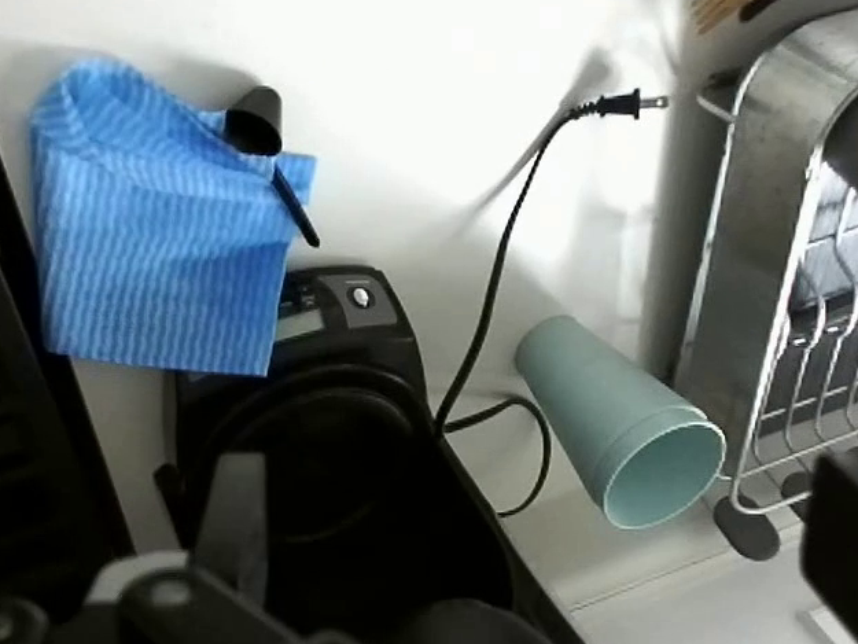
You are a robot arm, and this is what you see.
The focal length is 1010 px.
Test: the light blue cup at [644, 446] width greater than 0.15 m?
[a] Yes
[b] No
b
